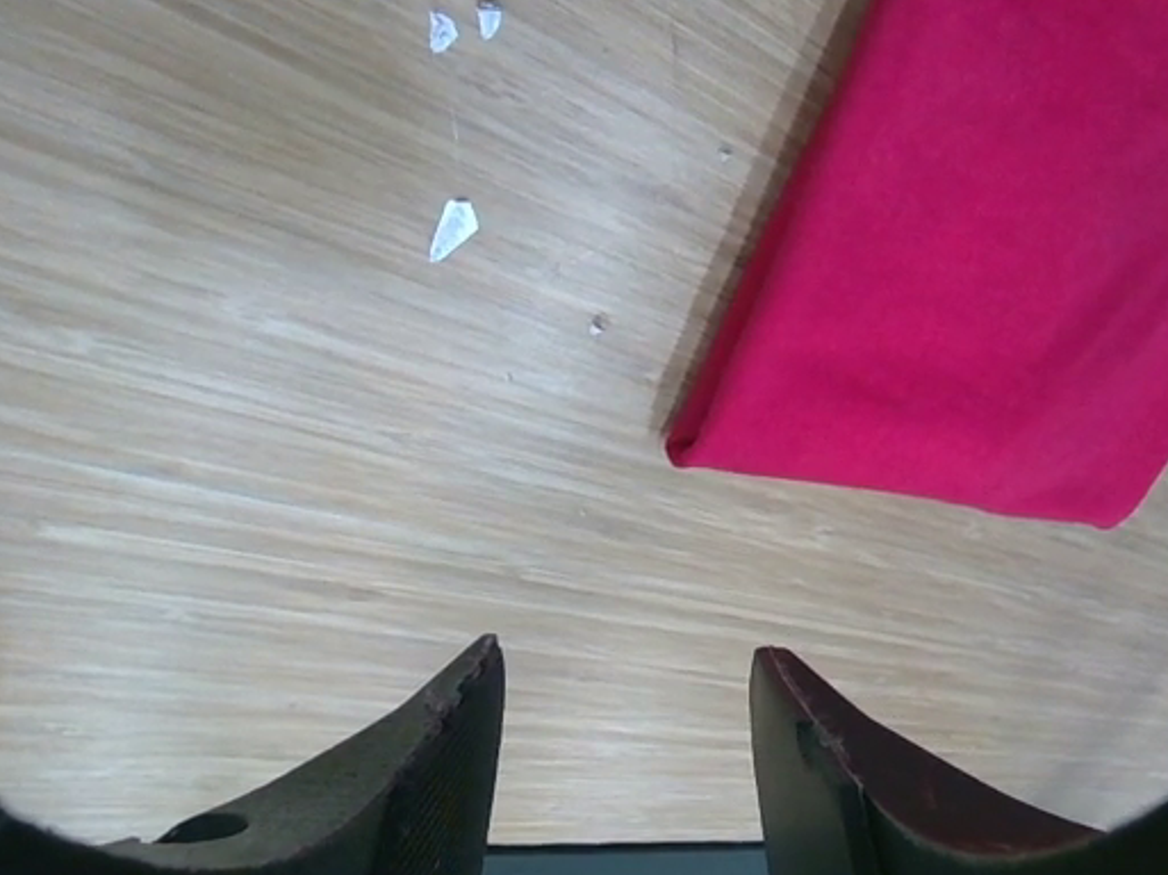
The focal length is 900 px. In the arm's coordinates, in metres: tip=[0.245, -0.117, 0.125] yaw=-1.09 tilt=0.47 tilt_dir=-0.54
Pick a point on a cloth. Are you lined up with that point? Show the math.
Cloth: at (1053, 203)
Going straight down, the gripper lands at: (462, 374)
Error right in the picture ~ 0.176 m
Error up in the picture ~ 0.030 m
Picture right, in the arm's axes = (cos(yaw), sin(yaw)) = (cos(-1.09), sin(-1.09)) = (0.462, -0.887)
Picture up, in the arm's axes = (-sin(yaw), cos(yaw)) = (0.887, 0.462)
Move = error right * picture right + error up * picture up = 0.176 * (0.462, -0.887) + 0.030 * (0.887, 0.462) = (0.108, -0.142) m
Goal = tip + move = (0.245, -0.117) + (0.108, -0.142) = (0.353, -0.259) m
Distance to move = sqrt(0.108**2 + (-0.142)**2) = 0.178 m
Lined up (within 0.02 m)? 0.178 >= 0.02, so no
